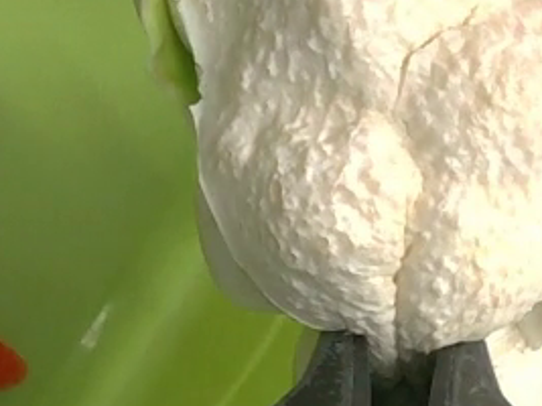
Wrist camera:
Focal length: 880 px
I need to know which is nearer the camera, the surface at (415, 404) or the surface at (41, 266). surface at (415, 404)
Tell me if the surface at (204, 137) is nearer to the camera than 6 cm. no
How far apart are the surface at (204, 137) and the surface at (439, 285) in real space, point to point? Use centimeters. 4.1
